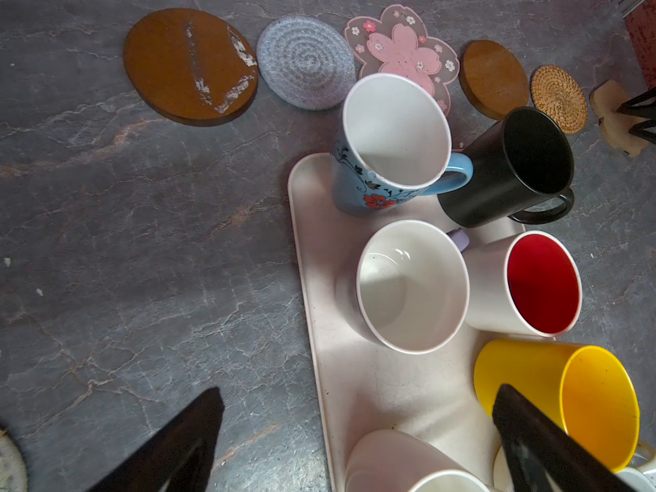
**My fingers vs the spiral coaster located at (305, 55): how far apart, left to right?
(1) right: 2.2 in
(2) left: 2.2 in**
2

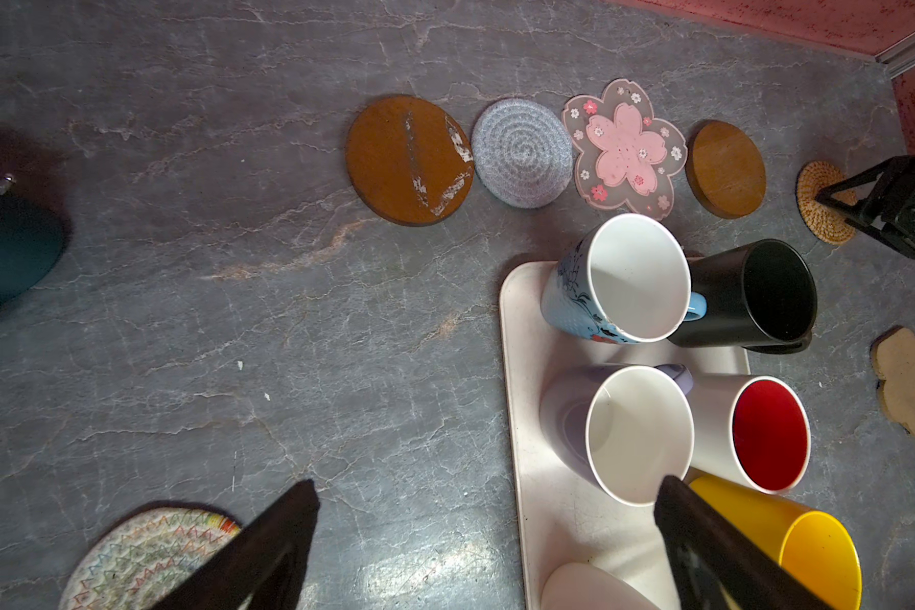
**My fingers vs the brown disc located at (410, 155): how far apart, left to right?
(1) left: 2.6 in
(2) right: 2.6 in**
1

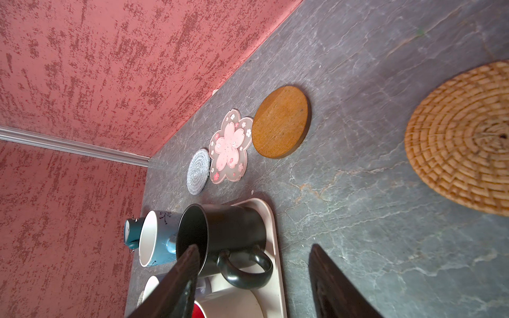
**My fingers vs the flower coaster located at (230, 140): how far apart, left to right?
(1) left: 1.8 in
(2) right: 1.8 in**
1

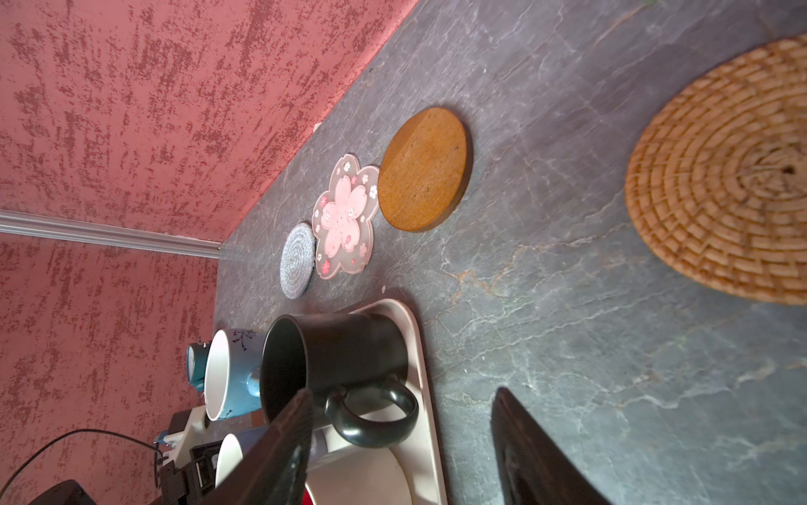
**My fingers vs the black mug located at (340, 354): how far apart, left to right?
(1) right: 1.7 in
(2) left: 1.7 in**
2

